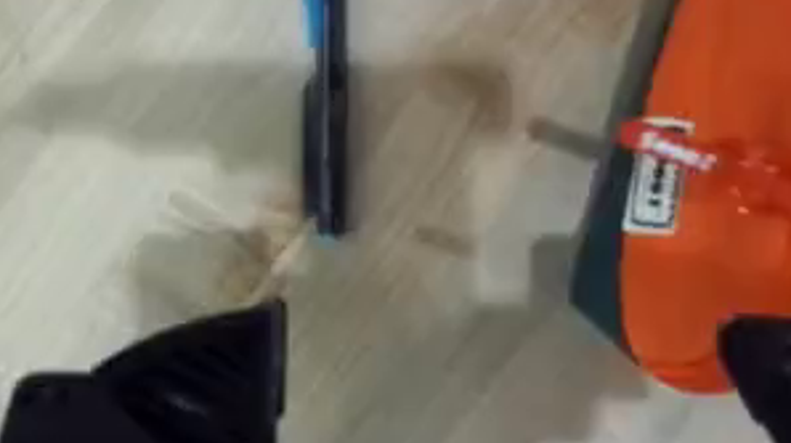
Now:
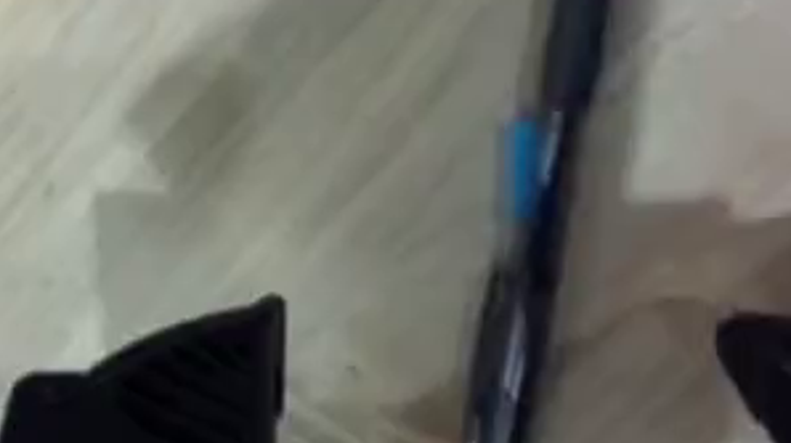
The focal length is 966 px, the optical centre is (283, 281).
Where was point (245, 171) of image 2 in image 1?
[146, 36]
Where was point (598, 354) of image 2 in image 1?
[384, 140]
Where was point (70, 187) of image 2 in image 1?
[36, 55]
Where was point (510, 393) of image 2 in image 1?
[326, 159]
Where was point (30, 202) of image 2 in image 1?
[11, 68]
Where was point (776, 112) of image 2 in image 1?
out of view
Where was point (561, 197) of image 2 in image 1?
[339, 28]
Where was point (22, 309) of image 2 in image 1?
[6, 142]
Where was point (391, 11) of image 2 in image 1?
out of view
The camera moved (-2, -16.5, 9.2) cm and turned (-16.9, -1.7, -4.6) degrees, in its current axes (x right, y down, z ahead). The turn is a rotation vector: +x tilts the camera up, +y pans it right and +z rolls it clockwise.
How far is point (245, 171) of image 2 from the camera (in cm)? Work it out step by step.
Same point in image 1: (146, 36)
Lens distortion: small
With the camera's turn undone = (146, 36) rotated by (16.9, 1.7, 4.6) degrees = (194, -312)
Shift in y = -312 - 171 = -483 px
Pixels from centre = -312 - 281 = -593 px
Depth = (focal length · move down - pixels from centre · move ahead) / shift = (966 · (-16.5) - (-593) · 9.2) / (-483) = (-15939 - (-5455.6)) / (-483) = -10483.4 / (-483) = 21.7 cm
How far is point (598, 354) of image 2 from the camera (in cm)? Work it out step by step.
Same point in image 1: (384, 140)
Lens distortion: small
With the camera's turn undone = (384, 140) rotated by (16.9, 1.7, 4.6) degrees = (448, -163)
Shift in y = -163 - 354 = -517 px
Pixels from centre = -163 - 281 = -444 px
Depth = (focal length · move down - pixels from centre · move ahead) / shift = (966 · (-16.5) - (-444) · 9.2) / (-517) = (-15939 - (-4084.8)) / (-517) = -11854.2 / (-517) = 22.9 cm
